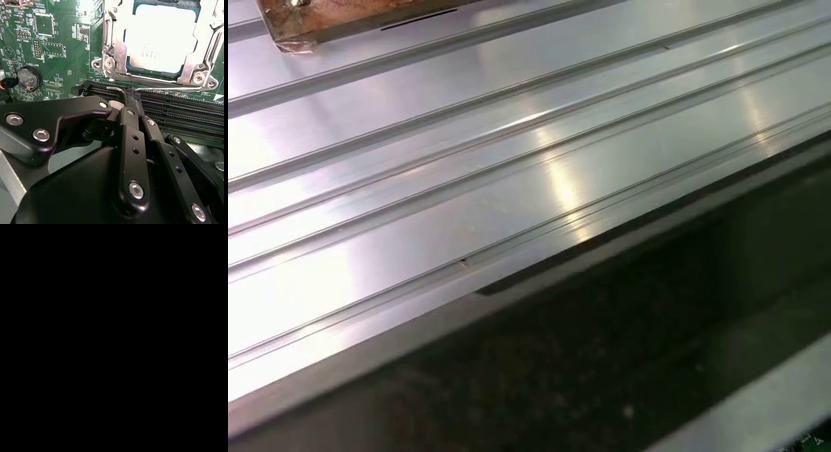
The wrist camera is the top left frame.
camera to the silver cpu cover located at (114, 45) distance pls
(in inches) Number only.
5.4
How far away does pixel (20, 35) sit from the point where this was shot? (in inches) Number only.
6.2
How far away from the viewer does the coin battery located at (29, 76) sit? (in inches) Number only.
6.8
Give an estimate of the distance between pixel (20, 35) and the coin battery located at (29, 76). (in inches) Number only.
1.4
What's the straight distance from the silver cpu cover located at (114, 45) over to pixel (178, 178)? (in inches) Number only.
4.0
Estimate depth: pixel (90, 77). (in inches) Number only.
6.5
